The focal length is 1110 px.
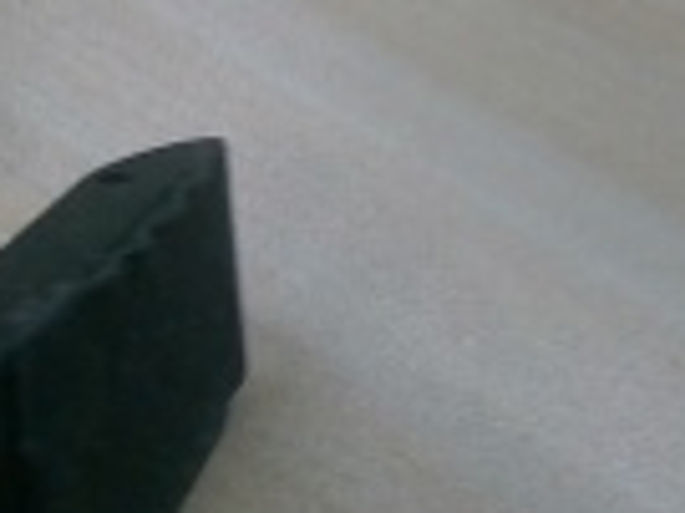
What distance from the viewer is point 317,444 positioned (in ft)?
0.345

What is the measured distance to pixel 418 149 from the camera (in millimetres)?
116

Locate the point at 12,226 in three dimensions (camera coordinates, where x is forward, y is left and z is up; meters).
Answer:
(0.119, 0.032, 0.004)

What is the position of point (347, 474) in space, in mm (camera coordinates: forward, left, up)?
(104, -1, -19)

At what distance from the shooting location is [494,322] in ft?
0.351

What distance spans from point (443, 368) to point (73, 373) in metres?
0.044

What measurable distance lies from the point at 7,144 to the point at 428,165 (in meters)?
0.044

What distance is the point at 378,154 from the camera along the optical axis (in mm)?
116

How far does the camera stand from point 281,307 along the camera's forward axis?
0.364ft

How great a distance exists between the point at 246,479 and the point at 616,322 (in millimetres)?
37

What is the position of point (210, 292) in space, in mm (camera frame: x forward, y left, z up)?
(86, 9, -2)

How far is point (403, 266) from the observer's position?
111mm

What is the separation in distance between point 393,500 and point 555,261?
0.027 meters

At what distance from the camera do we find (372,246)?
4.41 inches

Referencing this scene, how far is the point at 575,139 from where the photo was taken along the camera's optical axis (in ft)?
0.373

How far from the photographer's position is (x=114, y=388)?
2.94 inches
